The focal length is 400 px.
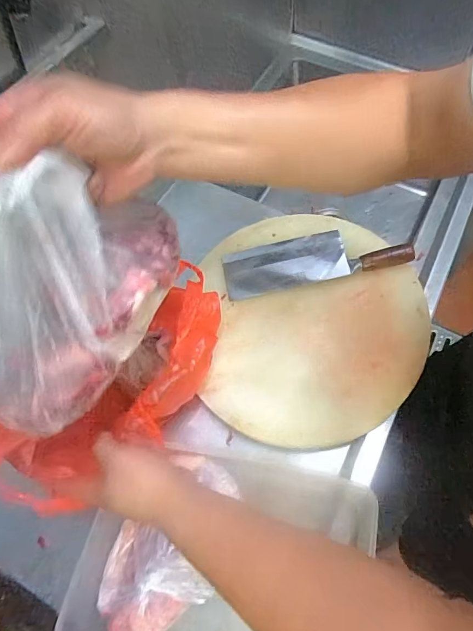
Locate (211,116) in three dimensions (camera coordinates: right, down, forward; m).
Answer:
(-0.017, -0.157, 0.321)

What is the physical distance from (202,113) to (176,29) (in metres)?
0.845

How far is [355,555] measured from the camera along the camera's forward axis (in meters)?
0.299

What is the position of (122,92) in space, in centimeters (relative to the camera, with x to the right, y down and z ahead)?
(-7.7, -15.9, 30.0)

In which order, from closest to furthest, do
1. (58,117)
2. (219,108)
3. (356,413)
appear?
(58,117) < (219,108) < (356,413)

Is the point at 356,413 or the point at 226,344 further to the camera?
the point at 226,344

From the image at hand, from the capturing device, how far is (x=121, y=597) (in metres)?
0.501

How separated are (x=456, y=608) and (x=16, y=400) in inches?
14.01

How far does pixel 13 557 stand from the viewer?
1.899 ft

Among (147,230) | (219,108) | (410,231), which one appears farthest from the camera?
(410,231)

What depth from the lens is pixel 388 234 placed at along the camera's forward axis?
1.009 m

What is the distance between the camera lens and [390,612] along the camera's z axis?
0.260 m

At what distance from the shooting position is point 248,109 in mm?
322

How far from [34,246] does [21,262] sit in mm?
15

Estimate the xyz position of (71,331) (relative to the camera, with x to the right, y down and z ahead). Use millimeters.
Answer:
(-121, 11, 335)

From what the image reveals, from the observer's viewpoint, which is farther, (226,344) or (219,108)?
(226,344)

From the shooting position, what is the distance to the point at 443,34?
3.016 feet

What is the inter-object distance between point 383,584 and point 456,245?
1.835 ft

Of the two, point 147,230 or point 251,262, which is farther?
point 251,262

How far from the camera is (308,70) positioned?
0.938m

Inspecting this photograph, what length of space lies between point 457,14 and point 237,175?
3.068ft

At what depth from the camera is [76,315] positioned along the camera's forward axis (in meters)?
0.331

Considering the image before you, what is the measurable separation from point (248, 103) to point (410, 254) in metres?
0.400
